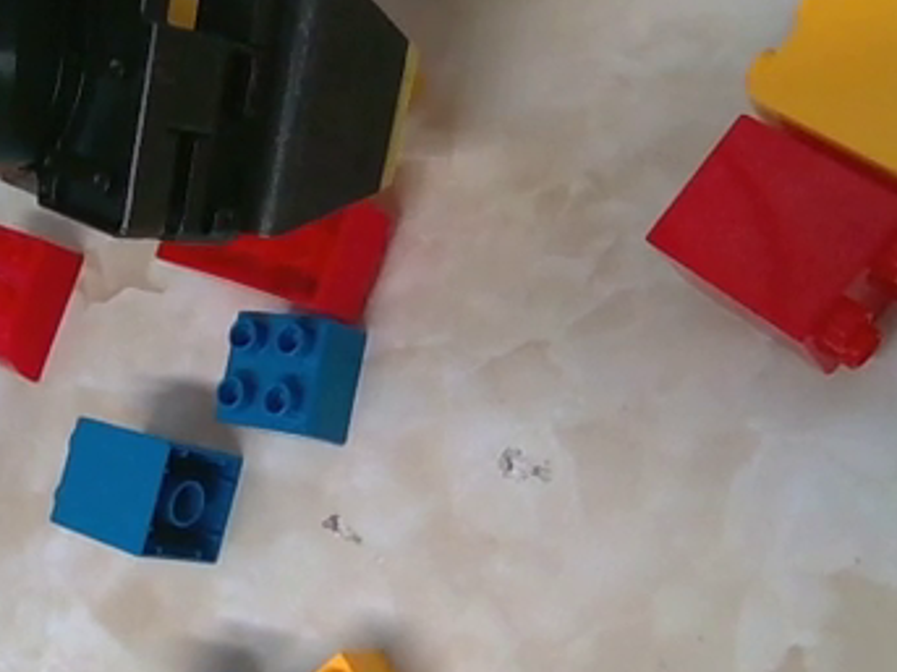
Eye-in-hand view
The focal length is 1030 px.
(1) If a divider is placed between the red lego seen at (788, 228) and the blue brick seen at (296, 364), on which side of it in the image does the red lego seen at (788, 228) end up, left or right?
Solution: right
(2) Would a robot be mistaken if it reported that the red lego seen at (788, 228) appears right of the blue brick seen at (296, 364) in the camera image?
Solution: no
